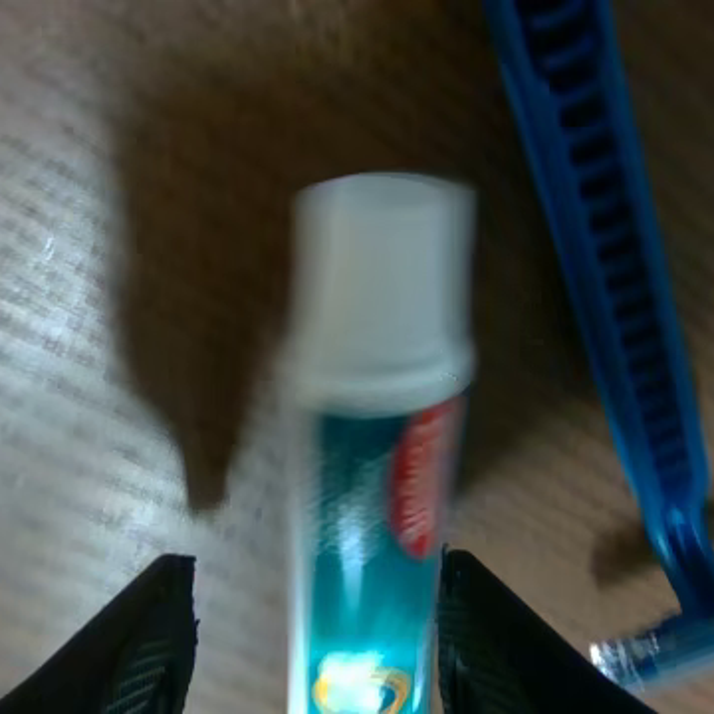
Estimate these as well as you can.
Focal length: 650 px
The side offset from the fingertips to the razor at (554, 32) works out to 1.1 in to the right.
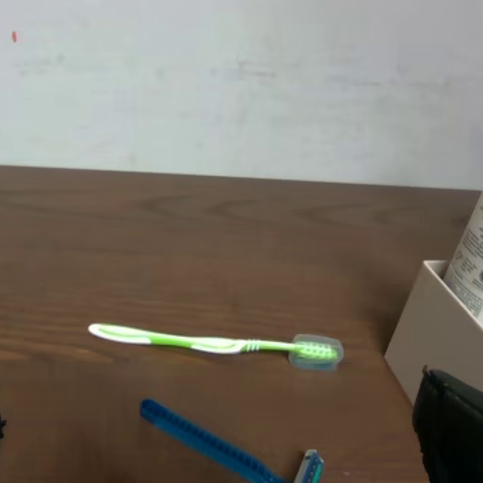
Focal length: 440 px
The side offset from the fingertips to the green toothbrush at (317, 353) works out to 3.4 in to the right.
